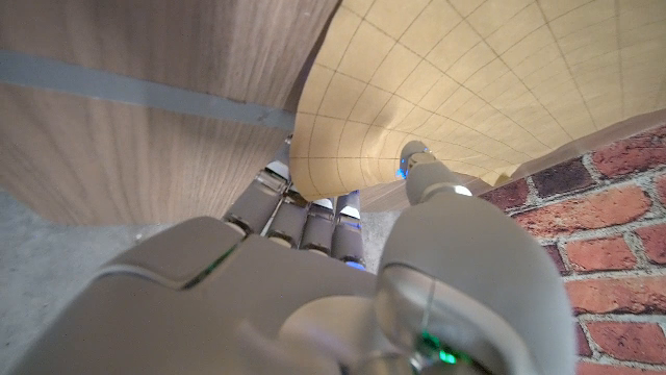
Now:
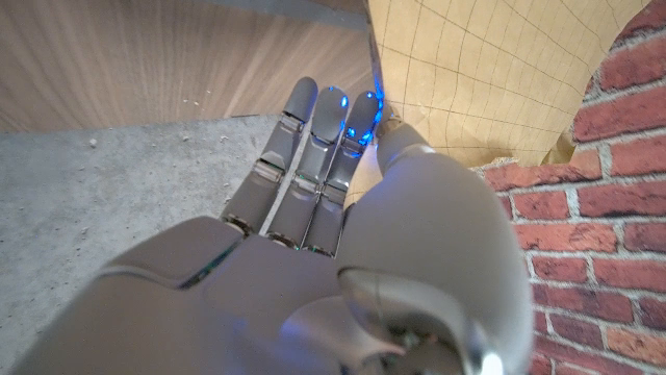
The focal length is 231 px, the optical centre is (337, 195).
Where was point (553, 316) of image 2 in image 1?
out of view
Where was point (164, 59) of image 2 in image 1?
[227, 170]
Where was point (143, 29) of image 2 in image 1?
[217, 148]
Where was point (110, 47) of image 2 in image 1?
[185, 160]
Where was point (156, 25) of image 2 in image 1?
[230, 145]
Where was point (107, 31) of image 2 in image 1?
[187, 149]
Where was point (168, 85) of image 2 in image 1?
[222, 190]
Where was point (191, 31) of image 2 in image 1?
[258, 149]
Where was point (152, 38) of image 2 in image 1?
[223, 154]
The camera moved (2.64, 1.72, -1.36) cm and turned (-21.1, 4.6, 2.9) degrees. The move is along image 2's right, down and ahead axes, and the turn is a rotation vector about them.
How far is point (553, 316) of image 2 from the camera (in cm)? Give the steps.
Match in image 1: out of view, so can't triangulate
Depth ≈ 54.0 cm
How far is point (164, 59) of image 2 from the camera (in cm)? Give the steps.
Match in image 1: (227, 170)
Lens distortion: small, but non-square pixels can throw off triangulation
Depth ≈ 19.6 cm
